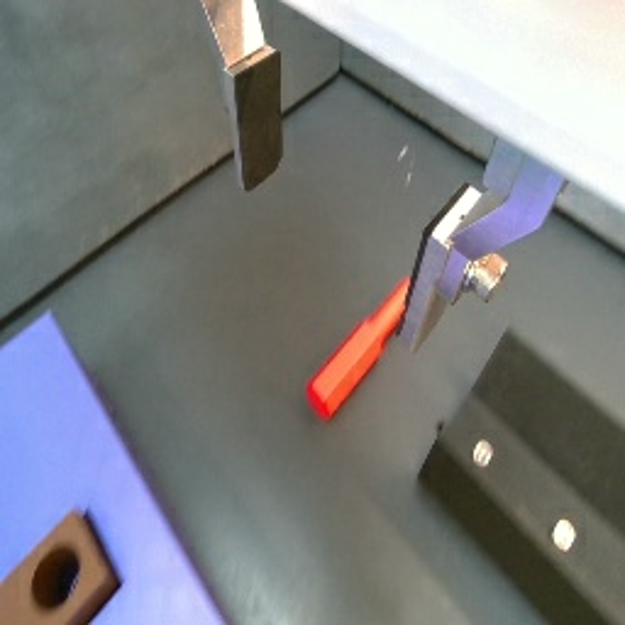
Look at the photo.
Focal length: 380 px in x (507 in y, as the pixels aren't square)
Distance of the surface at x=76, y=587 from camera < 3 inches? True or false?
False.
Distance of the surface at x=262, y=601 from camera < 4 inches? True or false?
False.
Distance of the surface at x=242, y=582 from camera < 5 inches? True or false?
False.
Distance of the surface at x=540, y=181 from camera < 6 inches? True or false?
True.
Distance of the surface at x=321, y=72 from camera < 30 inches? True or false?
True.
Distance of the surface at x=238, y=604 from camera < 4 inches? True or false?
False.
